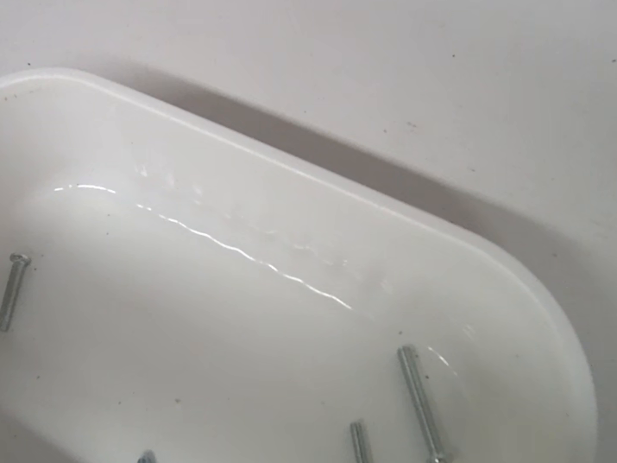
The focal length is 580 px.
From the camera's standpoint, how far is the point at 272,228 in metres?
0.25

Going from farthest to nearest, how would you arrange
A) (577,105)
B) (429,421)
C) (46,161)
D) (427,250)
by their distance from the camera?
(577,105) > (46,161) > (429,421) > (427,250)

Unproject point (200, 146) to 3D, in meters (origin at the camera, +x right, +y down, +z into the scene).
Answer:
(-0.044, -0.031, 0.226)

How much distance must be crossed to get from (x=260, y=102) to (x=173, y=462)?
0.17m

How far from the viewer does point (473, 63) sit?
0.32 meters

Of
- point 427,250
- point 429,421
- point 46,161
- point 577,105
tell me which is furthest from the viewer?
point 577,105

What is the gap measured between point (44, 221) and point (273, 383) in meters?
0.13

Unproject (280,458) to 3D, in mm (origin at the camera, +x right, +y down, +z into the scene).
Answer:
(-13, 84, 229)

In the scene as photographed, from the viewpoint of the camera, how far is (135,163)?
0.26 meters

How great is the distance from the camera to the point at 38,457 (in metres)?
0.22

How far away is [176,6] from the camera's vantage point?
0.33m

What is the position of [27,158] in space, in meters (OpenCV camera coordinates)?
(-0.132, -0.032, 0.252)

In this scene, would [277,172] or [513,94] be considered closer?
[277,172]

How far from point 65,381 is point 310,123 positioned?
0.538 feet

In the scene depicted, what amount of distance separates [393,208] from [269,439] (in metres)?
0.10

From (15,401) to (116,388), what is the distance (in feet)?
0.14

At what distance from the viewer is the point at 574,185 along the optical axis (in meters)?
0.29

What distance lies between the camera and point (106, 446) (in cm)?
22.4

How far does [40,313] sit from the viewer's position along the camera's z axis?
0.24 m

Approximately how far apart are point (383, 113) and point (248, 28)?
87 mm

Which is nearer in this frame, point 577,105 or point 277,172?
point 277,172

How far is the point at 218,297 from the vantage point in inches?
9.96
